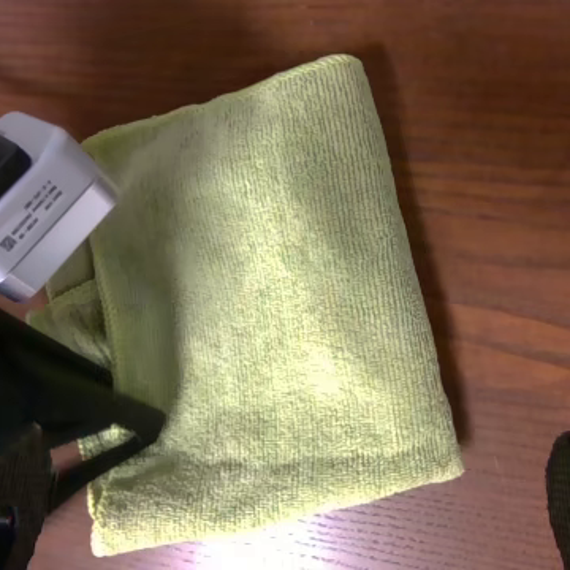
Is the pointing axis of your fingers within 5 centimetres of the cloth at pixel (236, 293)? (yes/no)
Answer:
Yes
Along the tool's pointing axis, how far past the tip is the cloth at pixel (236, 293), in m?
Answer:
0.108 metres
